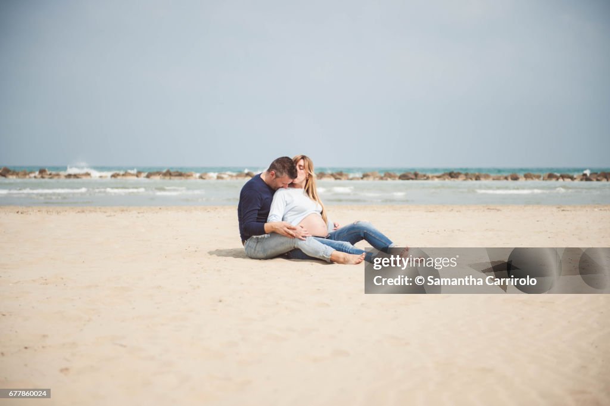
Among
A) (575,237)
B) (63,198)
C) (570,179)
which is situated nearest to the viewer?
(575,237)

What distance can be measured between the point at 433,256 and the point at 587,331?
3492 millimetres

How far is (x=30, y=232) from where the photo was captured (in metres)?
9.76

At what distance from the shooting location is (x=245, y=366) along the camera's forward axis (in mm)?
3221

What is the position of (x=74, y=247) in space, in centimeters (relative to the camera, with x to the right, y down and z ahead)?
(-406, 78, 800)

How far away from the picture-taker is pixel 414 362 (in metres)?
3.31

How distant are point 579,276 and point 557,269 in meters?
0.27

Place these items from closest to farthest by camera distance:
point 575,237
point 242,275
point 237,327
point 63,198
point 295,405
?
point 295,405 < point 237,327 < point 242,275 < point 575,237 < point 63,198

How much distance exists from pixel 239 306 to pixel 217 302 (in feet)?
0.88

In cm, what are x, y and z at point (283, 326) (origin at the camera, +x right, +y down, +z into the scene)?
(-19, 108, 400)

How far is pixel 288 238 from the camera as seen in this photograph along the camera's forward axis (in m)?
6.50

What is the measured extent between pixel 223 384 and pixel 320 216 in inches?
158

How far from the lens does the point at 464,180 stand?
44094 mm

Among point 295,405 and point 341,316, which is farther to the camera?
point 341,316

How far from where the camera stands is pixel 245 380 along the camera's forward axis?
9.96 feet

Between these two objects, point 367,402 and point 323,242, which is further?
point 323,242

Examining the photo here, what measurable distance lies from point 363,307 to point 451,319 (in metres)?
0.85

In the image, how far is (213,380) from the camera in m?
3.03

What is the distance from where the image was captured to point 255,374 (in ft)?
10.2

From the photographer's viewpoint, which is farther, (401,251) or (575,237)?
(575,237)

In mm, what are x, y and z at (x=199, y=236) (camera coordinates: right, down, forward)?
(-2296, 724, 9883)

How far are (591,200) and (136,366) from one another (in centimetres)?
2411

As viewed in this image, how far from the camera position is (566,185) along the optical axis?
34344 millimetres
